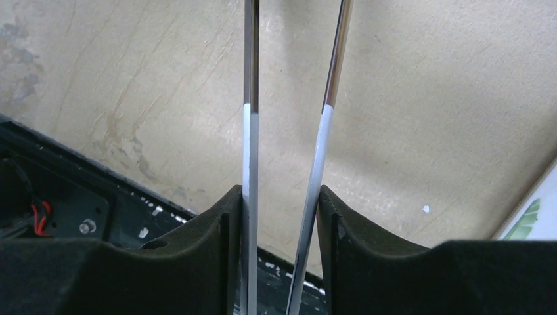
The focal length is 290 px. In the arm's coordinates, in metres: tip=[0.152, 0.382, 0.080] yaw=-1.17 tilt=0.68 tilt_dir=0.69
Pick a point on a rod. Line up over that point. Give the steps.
Rod: pixel (331, 88)
Spot straight below the gripper: (301, 160)
Error right in the image ≈ 0.021 m
Error up in the image ≈ 0.052 m
Image right, in the arm's axes = (cos(yaw), sin(yaw)) = (cos(-1.17), sin(-1.17)) = (0.390, -0.921)
Image up, in the arm's axes = (-sin(yaw), cos(yaw)) = (0.921, 0.390)
Move = error right * image right + error up * image up = 0.021 * (0.390, -0.921) + 0.052 * (0.921, 0.390) = (0.056, 0.001) m
New position = tip + move = (0.152, 0.382) + (0.056, 0.001) = (0.208, 0.383) m
Length of the move = sqrt(0.056^2 + 0.001^2) = 0.056 m
Lined up before the move (within 0.02 m)? 0.056 >= 0.02, so no
